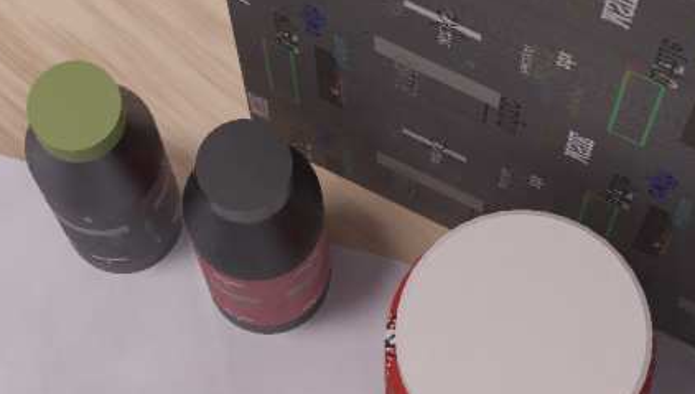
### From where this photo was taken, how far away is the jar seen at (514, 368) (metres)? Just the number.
0.610

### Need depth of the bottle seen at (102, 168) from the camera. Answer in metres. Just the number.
0.672

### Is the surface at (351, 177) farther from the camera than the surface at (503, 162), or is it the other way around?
surface at (351, 177)

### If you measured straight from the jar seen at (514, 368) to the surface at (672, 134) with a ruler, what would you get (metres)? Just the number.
0.087

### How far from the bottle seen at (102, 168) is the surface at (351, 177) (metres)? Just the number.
0.131

